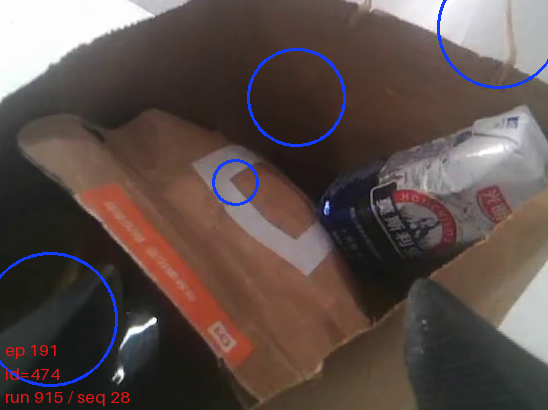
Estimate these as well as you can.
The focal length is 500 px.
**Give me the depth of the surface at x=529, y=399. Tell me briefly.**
Approximately 2.9 inches.

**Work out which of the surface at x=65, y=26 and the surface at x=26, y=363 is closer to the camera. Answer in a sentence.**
Pretty sure it's the surface at x=26, y=363.

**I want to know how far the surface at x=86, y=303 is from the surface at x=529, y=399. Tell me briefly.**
Around 3.0 inches.

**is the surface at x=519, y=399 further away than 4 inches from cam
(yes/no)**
No

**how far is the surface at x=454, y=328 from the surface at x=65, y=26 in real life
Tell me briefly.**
Roughly 24.6 inches.

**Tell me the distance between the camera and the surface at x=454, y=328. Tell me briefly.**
Roughly 3.8 inches from the viewpoint.

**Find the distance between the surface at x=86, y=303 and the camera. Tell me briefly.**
3.8 inches from the camera.

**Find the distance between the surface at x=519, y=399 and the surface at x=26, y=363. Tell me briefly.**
~2.9 inches

